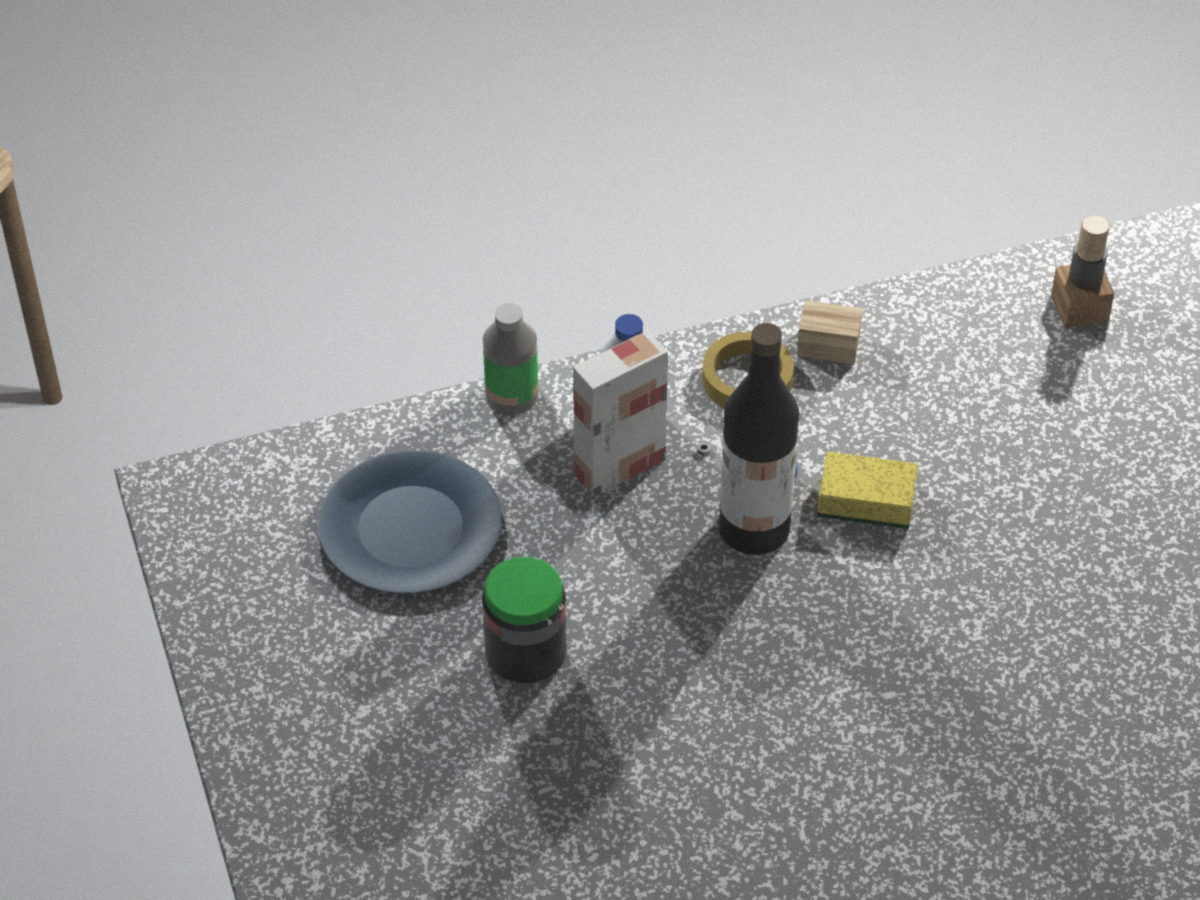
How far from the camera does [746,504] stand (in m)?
2.85

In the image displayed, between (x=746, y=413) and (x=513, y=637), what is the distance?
0.32 meters

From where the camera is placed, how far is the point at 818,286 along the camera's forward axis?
4.05 meters

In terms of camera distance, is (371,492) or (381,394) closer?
(371,492)

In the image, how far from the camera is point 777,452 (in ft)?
9.14

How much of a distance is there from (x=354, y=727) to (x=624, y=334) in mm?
507

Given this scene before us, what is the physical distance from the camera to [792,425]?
277.4cm

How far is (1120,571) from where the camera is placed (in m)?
2.89

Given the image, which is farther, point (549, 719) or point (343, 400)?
point (343, 400)

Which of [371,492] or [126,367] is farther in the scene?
[126,367]

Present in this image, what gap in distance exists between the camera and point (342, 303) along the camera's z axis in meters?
4.03

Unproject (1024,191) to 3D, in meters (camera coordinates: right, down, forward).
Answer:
(0.643, -0.392, 4.180)

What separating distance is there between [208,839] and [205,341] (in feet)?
2.78

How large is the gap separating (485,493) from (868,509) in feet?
1.34

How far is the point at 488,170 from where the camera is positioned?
4.21 m

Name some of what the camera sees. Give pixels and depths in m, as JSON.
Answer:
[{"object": "cylinder", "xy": [1093, 238], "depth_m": 3.032}, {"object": "bottle", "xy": [510, 362], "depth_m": 2.971}]

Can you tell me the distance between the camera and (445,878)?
2.65 meters

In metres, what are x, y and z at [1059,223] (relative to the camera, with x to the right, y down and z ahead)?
(0.689, -0.339, 4.135)
